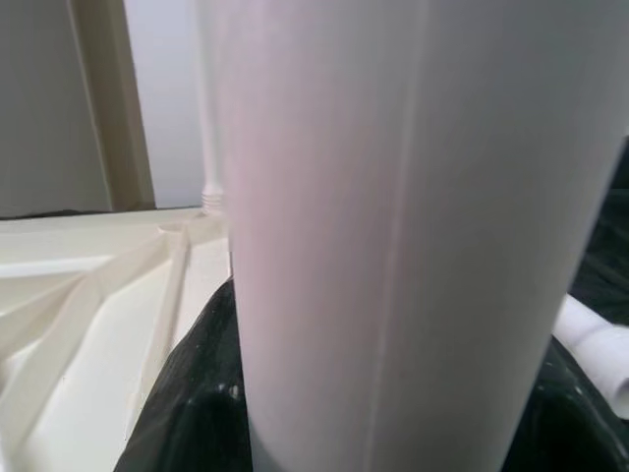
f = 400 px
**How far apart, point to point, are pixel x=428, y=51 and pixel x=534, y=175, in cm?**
Around 2.0 centimeters, point to point.

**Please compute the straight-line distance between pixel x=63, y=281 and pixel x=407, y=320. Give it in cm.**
46.7 centimeters

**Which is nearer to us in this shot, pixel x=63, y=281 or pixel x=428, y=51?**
Closer: pixel x=428, y=51

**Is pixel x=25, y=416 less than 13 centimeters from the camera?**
no

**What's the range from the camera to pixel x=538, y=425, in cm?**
6.2 centimeters, roughly.

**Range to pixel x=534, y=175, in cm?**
That's 4.9 centimeters.

